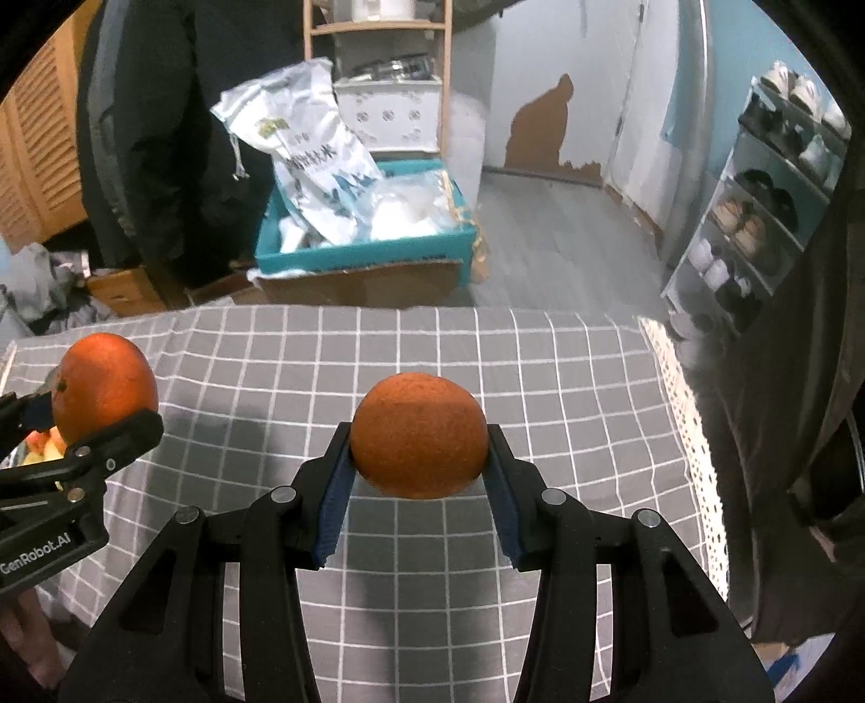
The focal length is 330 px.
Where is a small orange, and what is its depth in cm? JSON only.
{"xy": [419, 440], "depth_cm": 9.2}
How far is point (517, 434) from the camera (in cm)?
29.1
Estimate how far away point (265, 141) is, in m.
0.393
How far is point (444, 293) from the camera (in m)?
0.581
